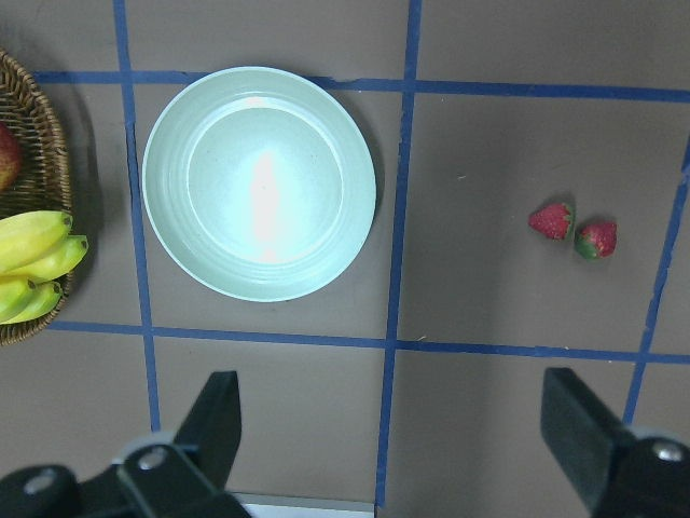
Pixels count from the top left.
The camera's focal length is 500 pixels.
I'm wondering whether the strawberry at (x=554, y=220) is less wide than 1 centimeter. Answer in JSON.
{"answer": false}
